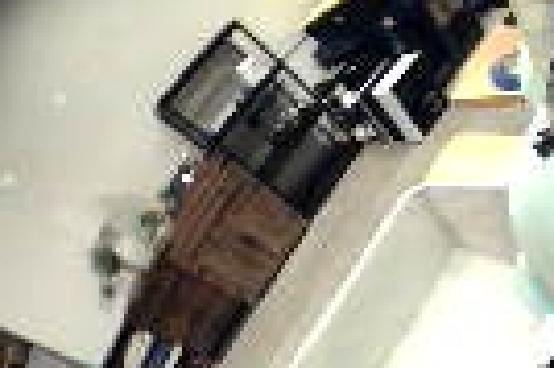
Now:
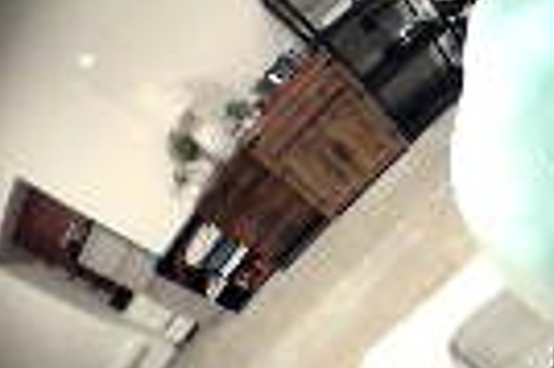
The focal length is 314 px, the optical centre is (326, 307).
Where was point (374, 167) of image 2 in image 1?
[282, 250]
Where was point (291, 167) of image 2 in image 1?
[207, 264]
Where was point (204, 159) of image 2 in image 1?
[126, 270]
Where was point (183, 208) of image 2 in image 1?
[114, 319]
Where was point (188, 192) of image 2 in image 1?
[116, 303]
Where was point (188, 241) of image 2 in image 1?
[123, 350]
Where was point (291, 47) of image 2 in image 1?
[188, 155]
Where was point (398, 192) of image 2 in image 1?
[308, 266]
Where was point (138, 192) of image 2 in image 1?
[69, 309]
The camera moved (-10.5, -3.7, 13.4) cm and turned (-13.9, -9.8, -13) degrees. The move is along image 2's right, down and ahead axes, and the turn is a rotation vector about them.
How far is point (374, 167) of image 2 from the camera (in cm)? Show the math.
Match in image 1: (282, 250)
Lens distortion: too large to triangulate
Depth: about 215.1 cm
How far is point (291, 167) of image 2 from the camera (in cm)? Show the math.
Match in image 1: (207, 264)
Lens distortion: too large to triangulate
Depth: about 200.5 cm
